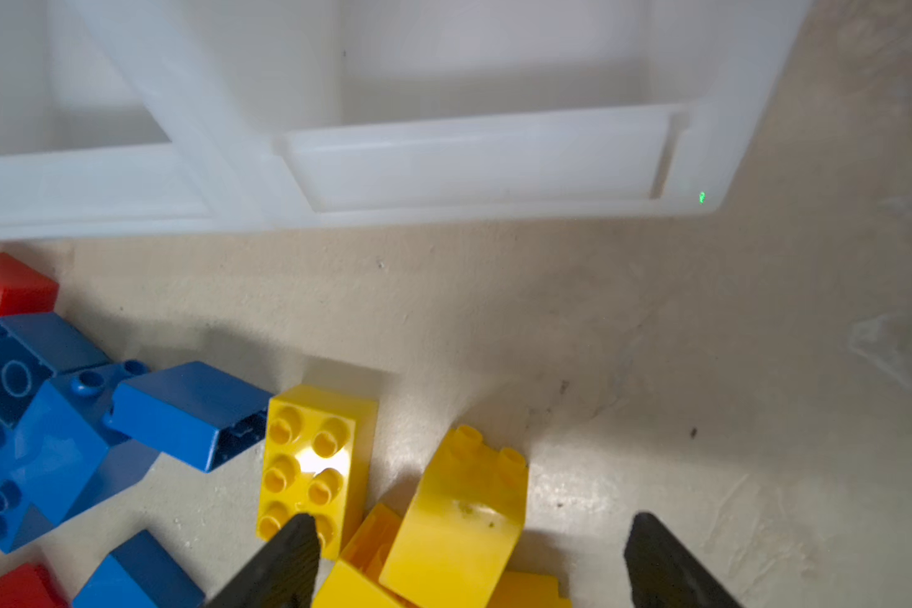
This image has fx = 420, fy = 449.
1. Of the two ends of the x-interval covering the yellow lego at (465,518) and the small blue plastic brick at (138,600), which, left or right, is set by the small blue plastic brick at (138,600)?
left
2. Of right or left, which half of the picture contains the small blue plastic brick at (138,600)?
left
